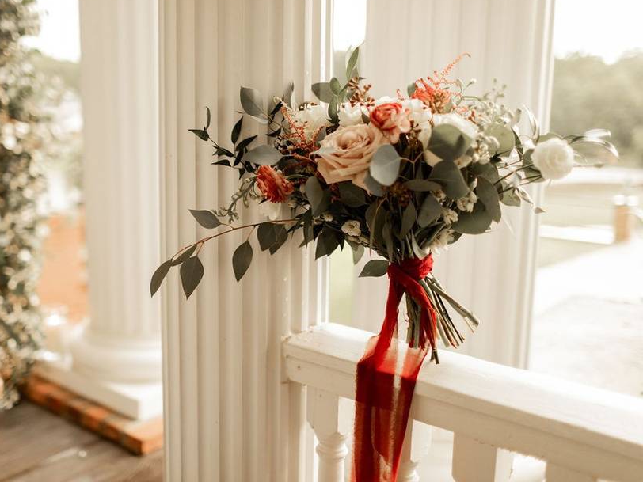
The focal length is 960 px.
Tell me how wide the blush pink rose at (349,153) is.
8.3 centimetres
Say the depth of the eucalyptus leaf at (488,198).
119.8 centimetres
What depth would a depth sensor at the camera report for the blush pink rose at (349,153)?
116.9 centimetres
